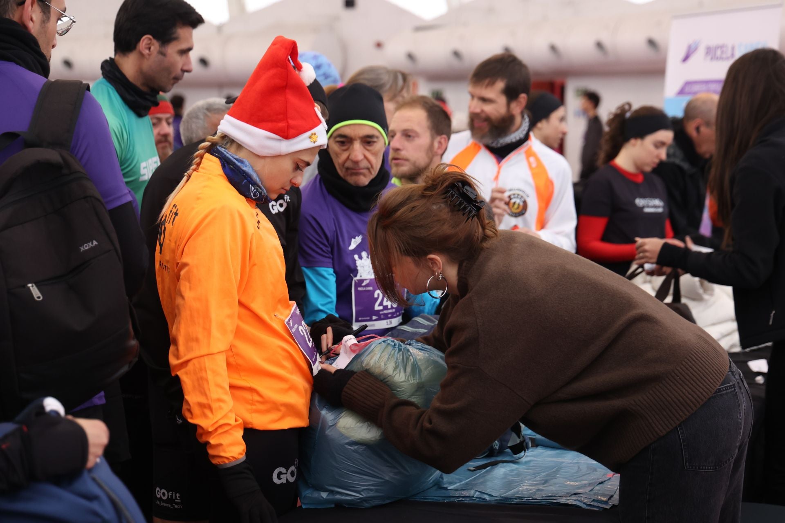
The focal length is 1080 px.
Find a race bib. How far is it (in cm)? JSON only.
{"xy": [303, 338], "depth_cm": 251.0}
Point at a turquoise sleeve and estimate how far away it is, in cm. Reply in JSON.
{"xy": [319, 293], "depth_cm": 296.0}
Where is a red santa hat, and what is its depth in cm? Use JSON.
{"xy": [276, 106], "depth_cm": 239.4}
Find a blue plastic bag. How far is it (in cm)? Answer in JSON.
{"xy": [362, 443], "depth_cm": 250.4}
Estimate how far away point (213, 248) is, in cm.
225.9
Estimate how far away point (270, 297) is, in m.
2.39
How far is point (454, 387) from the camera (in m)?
2.33
